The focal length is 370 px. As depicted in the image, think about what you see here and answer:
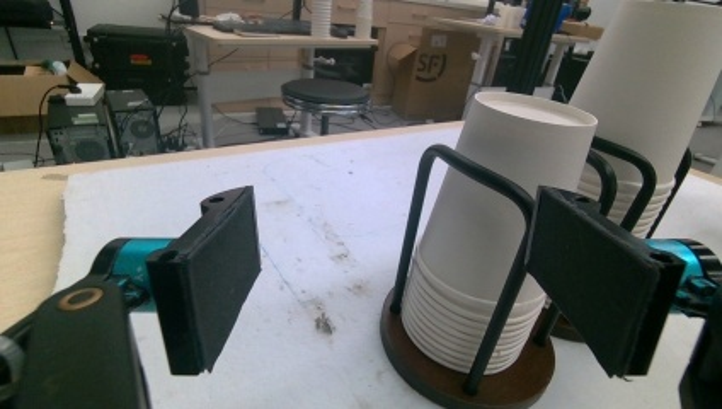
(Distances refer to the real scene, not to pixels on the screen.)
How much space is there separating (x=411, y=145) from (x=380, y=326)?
35.1cm

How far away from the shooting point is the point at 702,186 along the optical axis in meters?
0.534

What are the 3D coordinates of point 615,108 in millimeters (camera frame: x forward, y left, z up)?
(198, -137, 52)

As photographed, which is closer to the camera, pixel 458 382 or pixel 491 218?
pixel 491 218

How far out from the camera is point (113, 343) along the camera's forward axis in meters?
0.054

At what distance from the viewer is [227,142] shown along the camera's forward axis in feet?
7.005

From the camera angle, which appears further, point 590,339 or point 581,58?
point 581,58

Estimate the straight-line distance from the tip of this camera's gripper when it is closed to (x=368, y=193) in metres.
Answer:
0.294

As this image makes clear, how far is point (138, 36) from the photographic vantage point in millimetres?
2303

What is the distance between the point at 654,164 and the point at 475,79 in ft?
7.710

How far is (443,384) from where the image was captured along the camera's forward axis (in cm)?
20.1

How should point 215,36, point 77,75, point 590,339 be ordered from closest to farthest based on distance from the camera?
point 590,339, point 215,36, point 77,75

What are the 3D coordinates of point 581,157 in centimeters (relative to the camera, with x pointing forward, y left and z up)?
(16.5, -9.9, 2.1)

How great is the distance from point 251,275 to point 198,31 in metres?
1.539

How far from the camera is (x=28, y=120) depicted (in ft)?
5.416

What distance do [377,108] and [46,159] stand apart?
217.2 centimetres

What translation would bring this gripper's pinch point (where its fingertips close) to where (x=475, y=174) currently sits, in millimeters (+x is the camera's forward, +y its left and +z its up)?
(41, -38, 14)

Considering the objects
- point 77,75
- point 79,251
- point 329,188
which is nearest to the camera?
point 79,251

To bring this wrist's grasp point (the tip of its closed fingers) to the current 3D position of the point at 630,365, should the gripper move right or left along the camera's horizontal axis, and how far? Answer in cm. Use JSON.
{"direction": "right", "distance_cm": 4.1}

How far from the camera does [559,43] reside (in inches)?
99.67

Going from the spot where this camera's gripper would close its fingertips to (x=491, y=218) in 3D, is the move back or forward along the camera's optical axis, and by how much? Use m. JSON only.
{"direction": "forward", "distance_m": 0.061}

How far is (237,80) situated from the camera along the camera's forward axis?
1849 mm

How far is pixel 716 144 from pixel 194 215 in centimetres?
445.7

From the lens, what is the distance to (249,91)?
6.234 ft

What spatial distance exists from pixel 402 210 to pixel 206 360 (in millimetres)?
314

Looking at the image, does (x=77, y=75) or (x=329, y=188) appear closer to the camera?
(x=329, y=188)

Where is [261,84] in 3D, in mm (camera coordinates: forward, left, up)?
(1916, 519, 621)
